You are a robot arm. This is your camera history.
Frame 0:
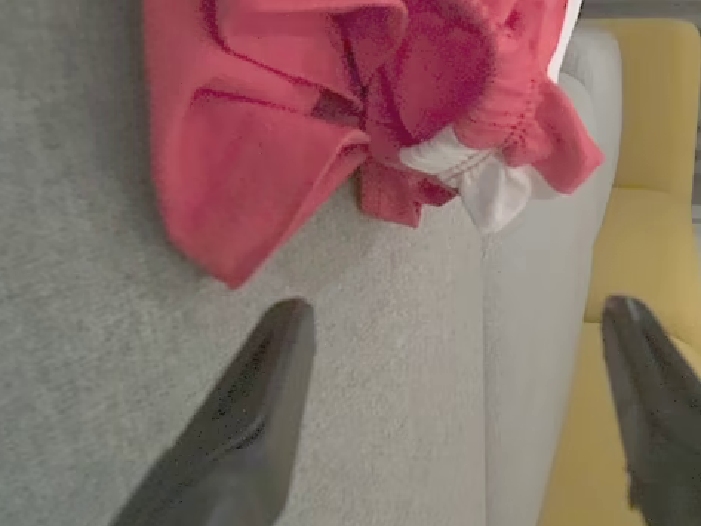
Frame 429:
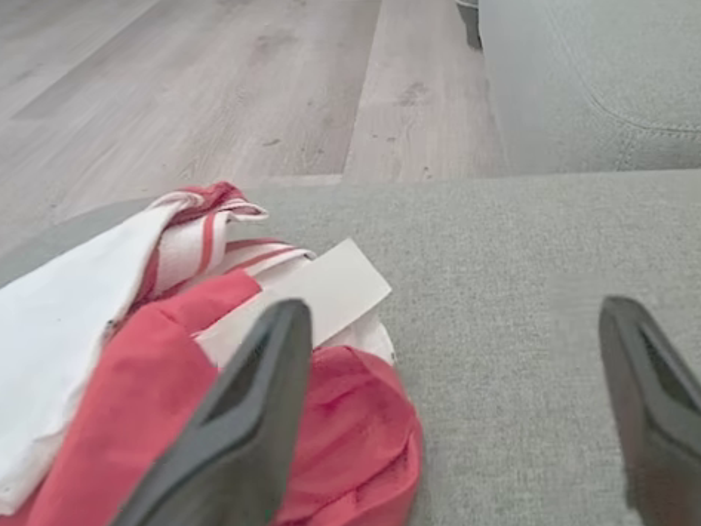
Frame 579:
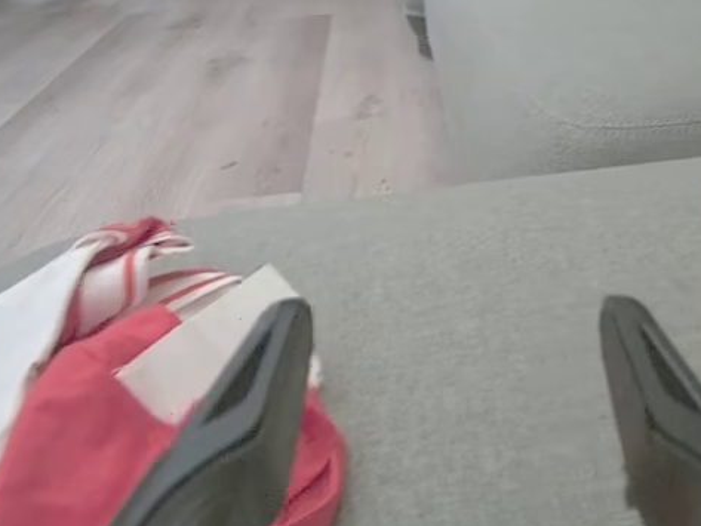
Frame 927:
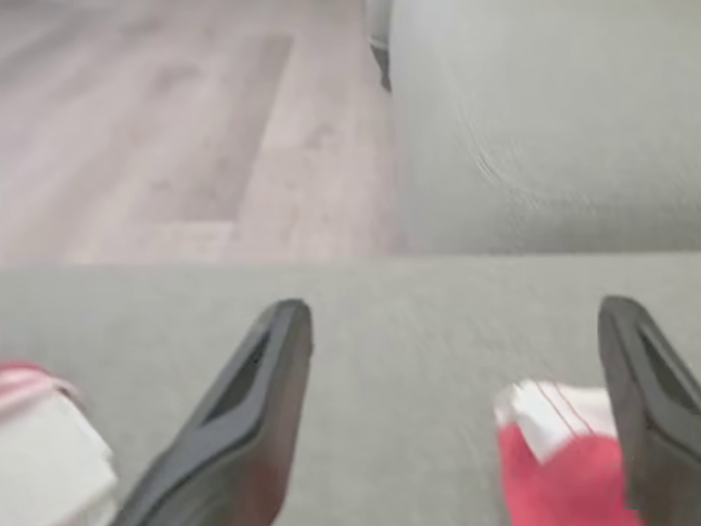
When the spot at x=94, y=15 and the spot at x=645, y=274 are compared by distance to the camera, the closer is the spot at x=645, y=274.
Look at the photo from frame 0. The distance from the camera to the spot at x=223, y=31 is eleven centimetres.
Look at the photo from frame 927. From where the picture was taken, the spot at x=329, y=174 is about one hundred thirty-five centimetres away.
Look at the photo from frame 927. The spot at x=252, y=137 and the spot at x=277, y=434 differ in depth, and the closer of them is the spot at x=277, y=434.
